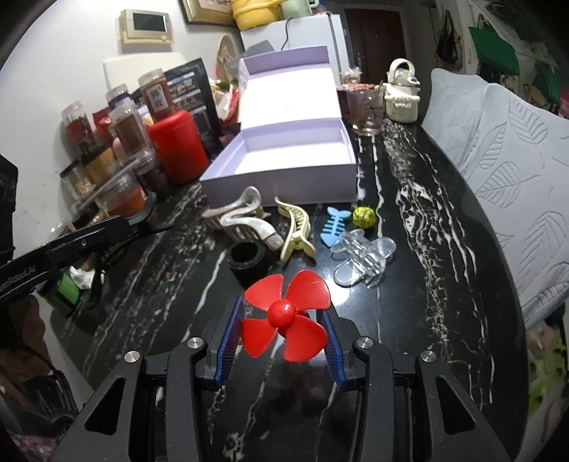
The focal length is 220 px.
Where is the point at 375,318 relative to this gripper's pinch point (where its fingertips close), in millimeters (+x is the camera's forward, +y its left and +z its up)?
(41, -82, -30)

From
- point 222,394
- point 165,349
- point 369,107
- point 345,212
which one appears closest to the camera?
point 222,394

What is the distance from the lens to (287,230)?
0.890 ft

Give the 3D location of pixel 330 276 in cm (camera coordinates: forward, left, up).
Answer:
(21.2, -5.0, -3.3)

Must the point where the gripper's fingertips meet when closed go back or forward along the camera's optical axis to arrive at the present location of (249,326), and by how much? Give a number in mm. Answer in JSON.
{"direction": "back", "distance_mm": 23}

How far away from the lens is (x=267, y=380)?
6.04 inches

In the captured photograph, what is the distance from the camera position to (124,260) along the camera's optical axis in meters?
0.303

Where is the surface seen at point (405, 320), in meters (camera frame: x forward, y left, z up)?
(0.162, -0.110, -0.068)

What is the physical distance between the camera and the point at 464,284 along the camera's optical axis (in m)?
0.163

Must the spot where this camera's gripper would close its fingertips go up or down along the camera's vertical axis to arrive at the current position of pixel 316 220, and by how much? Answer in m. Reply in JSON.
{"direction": "up", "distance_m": 0.065}

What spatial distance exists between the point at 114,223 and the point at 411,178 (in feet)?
1.269

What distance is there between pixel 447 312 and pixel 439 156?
0.350 meters

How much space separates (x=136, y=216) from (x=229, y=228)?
0.119 metres

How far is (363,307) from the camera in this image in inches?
7.12

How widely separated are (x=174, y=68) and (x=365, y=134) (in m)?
0.496

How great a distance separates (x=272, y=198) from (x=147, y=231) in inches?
7.34

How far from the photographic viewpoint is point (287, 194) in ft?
0.960

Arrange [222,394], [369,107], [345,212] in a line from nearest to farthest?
1. [222,394]
2. [345,212]
3. [369,107]

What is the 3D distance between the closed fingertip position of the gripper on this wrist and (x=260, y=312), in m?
0.079

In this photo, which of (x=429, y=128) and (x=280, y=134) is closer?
(x=280, y=134)

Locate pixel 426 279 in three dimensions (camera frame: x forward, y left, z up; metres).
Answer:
(0.182, -0.146, -0.036)

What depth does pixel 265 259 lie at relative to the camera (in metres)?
0.223

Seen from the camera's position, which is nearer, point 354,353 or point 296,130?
point 354,353

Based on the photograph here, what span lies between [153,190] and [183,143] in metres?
0.115

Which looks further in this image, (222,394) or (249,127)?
(249,127)

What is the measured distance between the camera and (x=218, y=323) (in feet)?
0.300

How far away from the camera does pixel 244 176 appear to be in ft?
0.927
